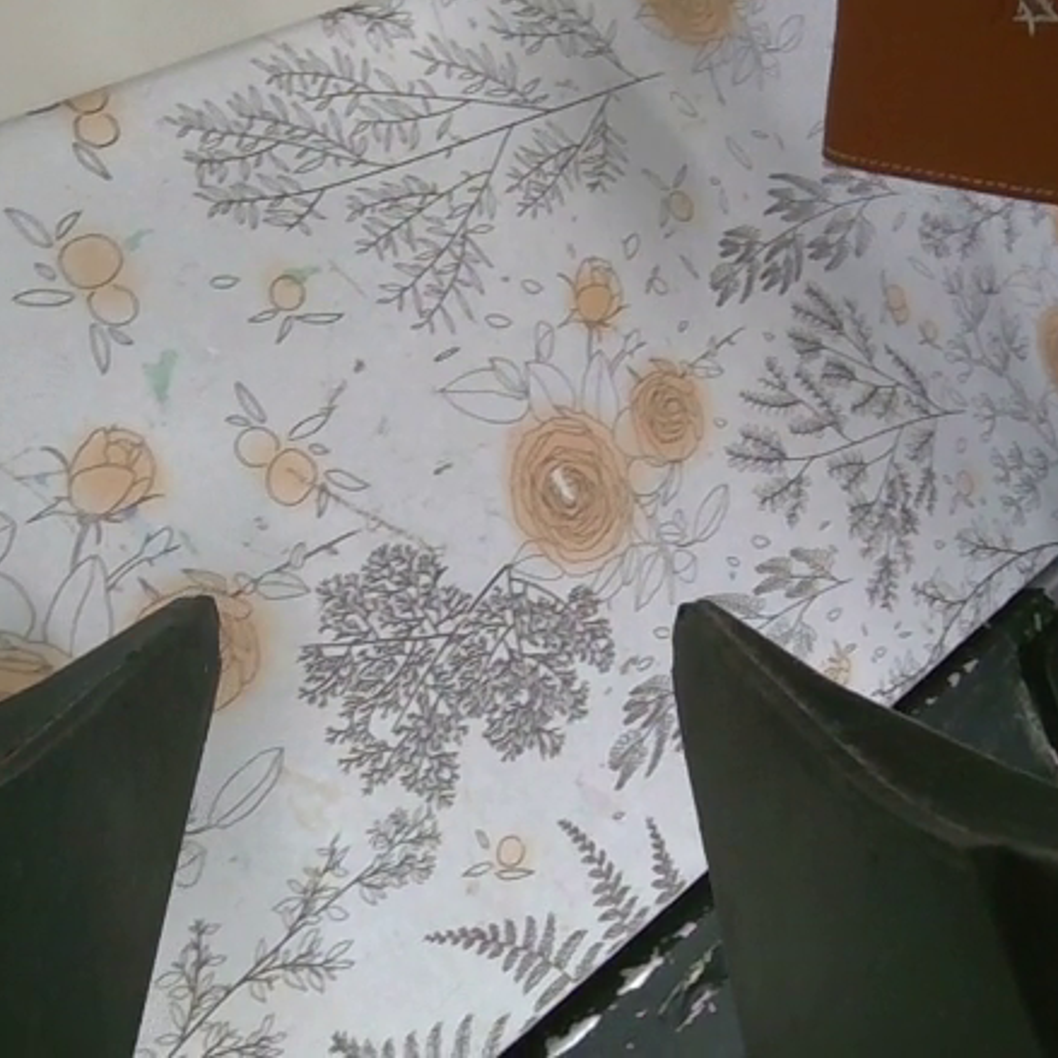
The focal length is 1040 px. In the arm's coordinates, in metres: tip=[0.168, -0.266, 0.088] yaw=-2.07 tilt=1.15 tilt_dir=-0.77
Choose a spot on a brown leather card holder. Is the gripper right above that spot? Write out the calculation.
Brown leather card holder: at (1023, 10)
Spot straight below the gripper: (249, 646)
Offset right in the picture ~ 0.132 m
Offset up in the picture ~ 0.138 m
Picture right, in the arm's axes = (cos(yaw), sin(yaw)) = (cos(-2.07), sin(-2.07)) = (-0.479, -0.878)
Picture up, in the arm's axes = (-sin(yaw), cos(yaw)) = (0.878, -0.479)
Move = offset right * picture right + offset up * picture up = 0.132 * (-0.479, -0.878) + 0.138 * (0.878, -0.479) = (0.058, -0.182) m
Target = tip + move = (0.168, -0.266) + (0.058, -0.182) = (0.226, -0.448) m
Length of the move = sqrt(0.058**2 + (-0.182)**2) = 0.191 m
Lined up (within 0.02 m)? 0.191 >= 0.02, so no
